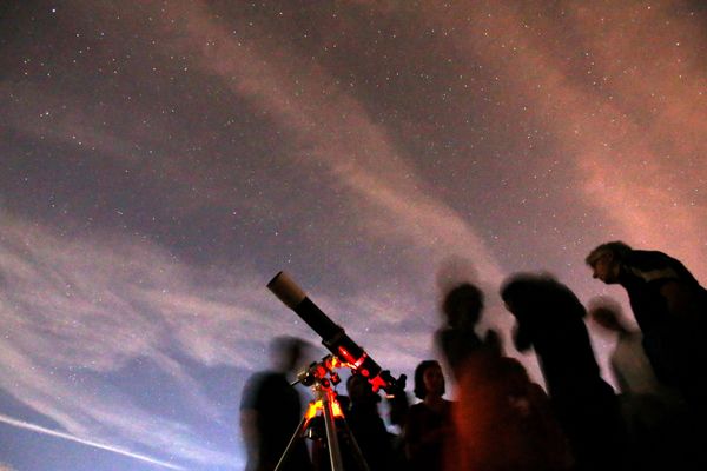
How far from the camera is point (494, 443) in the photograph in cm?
258

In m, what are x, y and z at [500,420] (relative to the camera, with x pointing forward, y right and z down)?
(2.65, 0.94, 1.19)

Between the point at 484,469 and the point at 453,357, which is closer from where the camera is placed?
the point at 484,469

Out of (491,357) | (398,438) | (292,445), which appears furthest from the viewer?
(398,438)

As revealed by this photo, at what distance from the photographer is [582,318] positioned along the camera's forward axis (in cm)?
305

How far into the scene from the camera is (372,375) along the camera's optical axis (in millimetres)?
3051

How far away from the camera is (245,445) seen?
346 centimetres

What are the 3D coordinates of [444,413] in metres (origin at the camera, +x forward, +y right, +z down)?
(3.07, 0.68, 1.33)

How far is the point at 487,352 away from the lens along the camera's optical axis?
3.05 m

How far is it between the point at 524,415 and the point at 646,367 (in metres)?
1.09

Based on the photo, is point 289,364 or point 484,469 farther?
point 289,364

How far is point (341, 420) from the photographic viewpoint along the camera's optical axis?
108 inches

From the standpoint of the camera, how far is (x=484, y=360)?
2.96 meters

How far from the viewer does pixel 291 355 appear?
4168mm

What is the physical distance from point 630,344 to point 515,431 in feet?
4.73

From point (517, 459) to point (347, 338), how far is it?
1.32 m

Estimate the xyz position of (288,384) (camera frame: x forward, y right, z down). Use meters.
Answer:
(3.81, -0.61, 1.38)

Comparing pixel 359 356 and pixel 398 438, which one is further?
pixel 398 438

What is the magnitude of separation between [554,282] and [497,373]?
959mm

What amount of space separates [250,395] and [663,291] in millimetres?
3231

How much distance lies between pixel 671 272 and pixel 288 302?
2481 millimetres

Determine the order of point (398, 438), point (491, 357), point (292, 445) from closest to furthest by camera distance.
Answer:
point (292, 445)
point (491, 357)
point (398, 438)

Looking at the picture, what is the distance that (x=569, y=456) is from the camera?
8.42 ft
